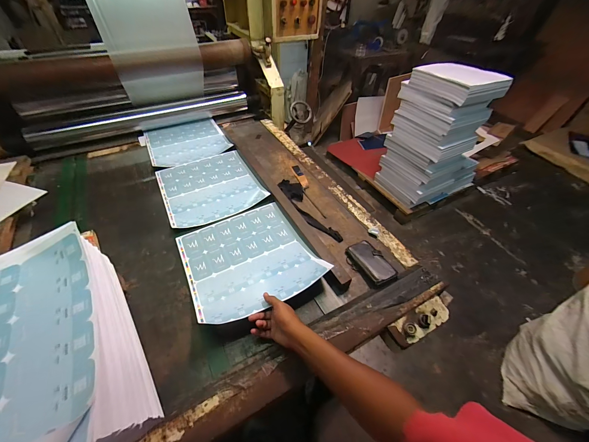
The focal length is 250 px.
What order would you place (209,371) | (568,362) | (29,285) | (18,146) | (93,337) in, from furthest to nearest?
(18,146)
(568,362)
(209,371)
(29,285)
(93,337)

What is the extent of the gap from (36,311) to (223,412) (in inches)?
14.48

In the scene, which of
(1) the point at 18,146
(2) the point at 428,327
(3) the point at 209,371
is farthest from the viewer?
(1) the point at 18,146

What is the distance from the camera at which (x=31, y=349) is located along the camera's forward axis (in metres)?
0.320

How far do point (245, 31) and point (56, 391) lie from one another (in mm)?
1721

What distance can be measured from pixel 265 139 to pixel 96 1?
2.620 feet

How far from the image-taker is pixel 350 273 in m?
0.745

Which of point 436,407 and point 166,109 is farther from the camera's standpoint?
point 166,109

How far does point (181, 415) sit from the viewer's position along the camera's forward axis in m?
0.493

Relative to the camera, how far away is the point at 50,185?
0.959 m

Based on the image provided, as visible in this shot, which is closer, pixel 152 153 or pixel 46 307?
pixel 46 307

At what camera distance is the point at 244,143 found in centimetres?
120.2

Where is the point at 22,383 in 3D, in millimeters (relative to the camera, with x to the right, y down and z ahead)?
(-324, 194, 297)

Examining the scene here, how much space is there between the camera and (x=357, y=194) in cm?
228.4

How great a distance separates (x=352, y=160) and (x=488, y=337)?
5.266ft

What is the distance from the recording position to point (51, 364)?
0.307 metres

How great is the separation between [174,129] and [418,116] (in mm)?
1502

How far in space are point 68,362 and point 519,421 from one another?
166.1cm

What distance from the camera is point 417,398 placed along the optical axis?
1193 millimetres

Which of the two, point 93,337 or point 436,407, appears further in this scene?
point 436,407

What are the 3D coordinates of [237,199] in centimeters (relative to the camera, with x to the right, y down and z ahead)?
(-21.7, -8.2, 94.7)

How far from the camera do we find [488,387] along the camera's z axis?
3.803 ft

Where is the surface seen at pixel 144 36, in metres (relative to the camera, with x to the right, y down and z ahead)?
(-0.645, -0.792, 1.071)
